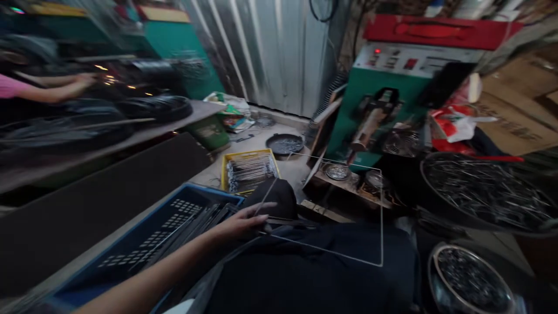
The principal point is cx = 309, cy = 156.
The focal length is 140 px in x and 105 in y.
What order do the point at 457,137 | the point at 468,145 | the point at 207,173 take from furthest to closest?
the point at 207,173 → the point at 468,145 → the point at 457,137

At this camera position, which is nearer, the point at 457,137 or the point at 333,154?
the point at 457,137

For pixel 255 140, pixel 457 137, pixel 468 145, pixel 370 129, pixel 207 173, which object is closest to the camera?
pixel 370 129

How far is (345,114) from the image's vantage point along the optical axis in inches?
27.09

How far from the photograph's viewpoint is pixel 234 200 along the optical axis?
0.79m

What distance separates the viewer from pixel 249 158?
1.10 meters

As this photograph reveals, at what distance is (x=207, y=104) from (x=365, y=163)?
146.7cm

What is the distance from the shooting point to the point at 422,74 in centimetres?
45.7

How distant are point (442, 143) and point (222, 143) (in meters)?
1.66

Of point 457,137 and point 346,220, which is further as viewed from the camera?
point 346,220

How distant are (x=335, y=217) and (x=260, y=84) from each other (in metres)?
1.78

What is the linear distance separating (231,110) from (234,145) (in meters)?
0.47

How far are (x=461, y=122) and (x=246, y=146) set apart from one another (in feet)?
5.02

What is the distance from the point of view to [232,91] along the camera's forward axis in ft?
5.39

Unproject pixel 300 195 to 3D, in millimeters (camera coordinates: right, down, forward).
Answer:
(-69, 381, 1012)

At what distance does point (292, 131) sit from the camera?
1.51 m

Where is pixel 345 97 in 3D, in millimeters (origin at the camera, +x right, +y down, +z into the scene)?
(164, -356, 618)

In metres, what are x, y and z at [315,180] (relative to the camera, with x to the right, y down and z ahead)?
(0.044, 0.242, 1.049)

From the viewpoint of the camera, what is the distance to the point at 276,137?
1.54 metres

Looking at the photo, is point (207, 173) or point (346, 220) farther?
point (207, 173)

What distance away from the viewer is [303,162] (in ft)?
4.14

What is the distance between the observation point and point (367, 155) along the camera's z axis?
0.88 m

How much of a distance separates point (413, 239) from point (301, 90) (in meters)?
1.61
